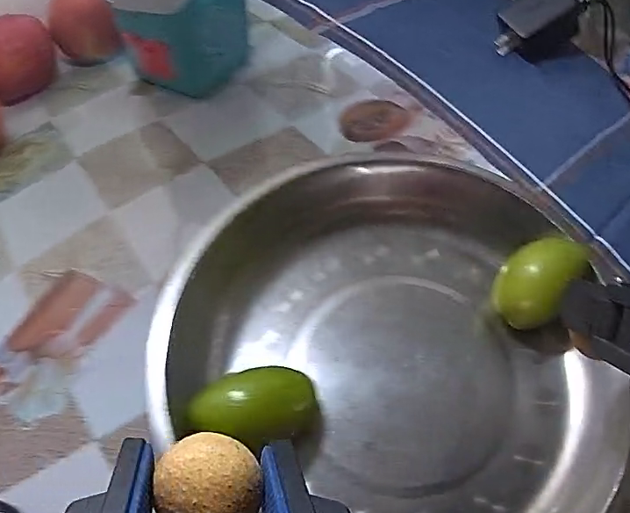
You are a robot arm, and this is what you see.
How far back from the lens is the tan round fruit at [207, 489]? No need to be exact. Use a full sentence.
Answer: The estimated depth of the tan round fruit at [207, 489] from the camera is 100 mm.
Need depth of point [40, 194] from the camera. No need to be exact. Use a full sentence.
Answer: In camera coordinates, point [40, 194] has a depth of 317 mm.
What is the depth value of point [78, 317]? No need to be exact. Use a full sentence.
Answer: In this image, the depth of point [78, 317] is roughly 268 mm.
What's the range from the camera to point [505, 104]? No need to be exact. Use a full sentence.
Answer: Point [505, 104] is at a depth of 377 mm.
